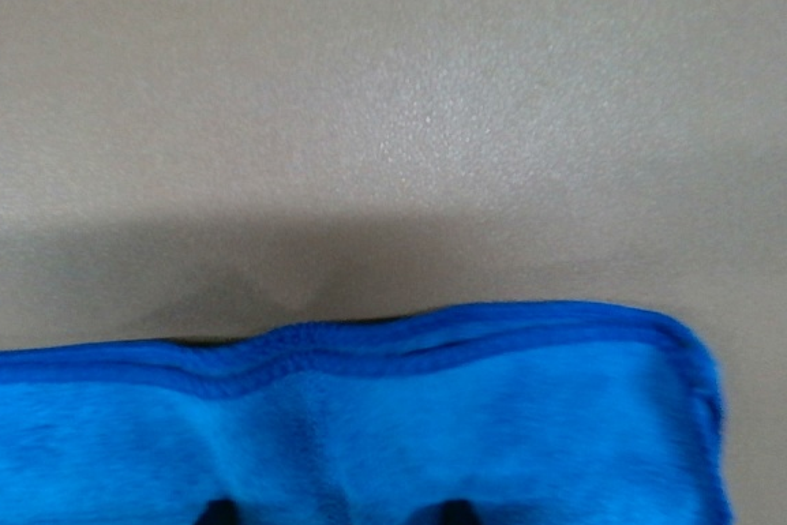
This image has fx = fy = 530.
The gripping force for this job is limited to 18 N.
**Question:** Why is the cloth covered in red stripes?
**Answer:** The cloth has no red stripes; it is plain blue with a darker blue border.

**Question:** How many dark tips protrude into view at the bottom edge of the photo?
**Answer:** Two dark tips.

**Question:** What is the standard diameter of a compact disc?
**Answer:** 12 centimetres.

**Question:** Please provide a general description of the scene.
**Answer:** A bright blue cloth with a darker stitched border lies across the lower part of the view on a plain, greyish-beige surface. A soft shadow falls on the surface beyond the cloth, and two dark tips are visible at the bottom edge, probably those of the gripper.

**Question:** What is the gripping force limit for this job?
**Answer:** 18 N.

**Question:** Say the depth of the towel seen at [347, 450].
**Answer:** ~14.2 cm

